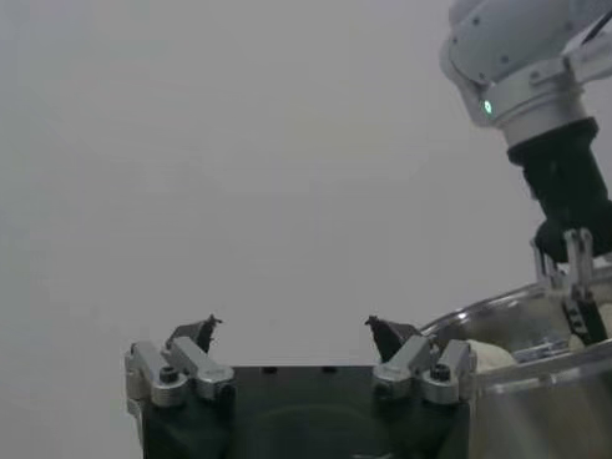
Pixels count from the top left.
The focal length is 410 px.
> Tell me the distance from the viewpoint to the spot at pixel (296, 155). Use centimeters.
~71.4 cm.
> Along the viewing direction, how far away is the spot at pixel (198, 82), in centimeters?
~69.8 cm.
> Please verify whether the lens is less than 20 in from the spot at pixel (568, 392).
Yep.
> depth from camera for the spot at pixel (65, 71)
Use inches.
~25.7 in.
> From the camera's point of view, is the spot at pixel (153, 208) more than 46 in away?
Nope.
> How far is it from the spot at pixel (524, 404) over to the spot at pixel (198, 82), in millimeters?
~647 mm.
